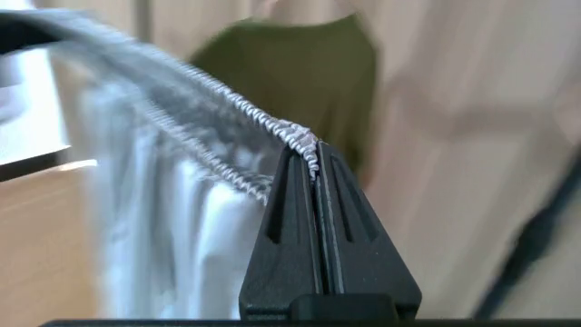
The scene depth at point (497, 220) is 620 mm.
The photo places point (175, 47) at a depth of 824 mm.
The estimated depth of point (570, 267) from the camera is 595 mm.
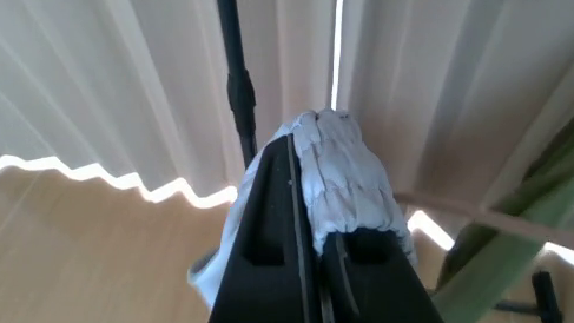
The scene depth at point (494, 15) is 628 mm.
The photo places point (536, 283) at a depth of 1076 mm.
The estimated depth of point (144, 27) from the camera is 771 mm.
